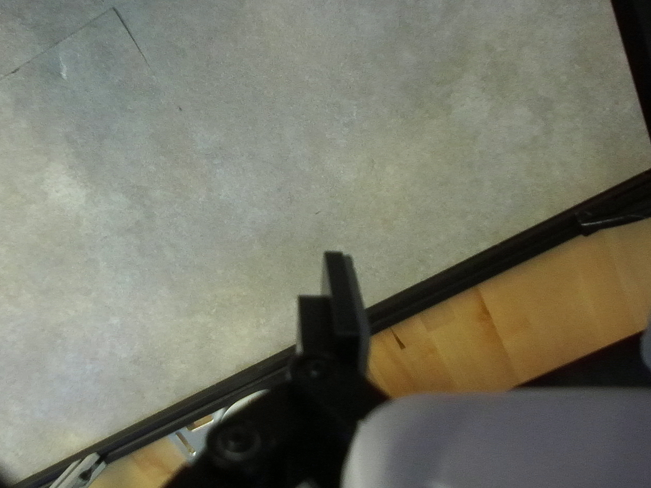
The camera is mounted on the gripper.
the spot at pixel (99, 49) observed depth ... 36 centimeters
measured depth of the spot at pixel (518, 161) ... 44 centimeters
distance camera to the spot at pixel (260, 211) ... 43 centimeters
range to the spot at pixel (553, 207) ... 47 centimeters
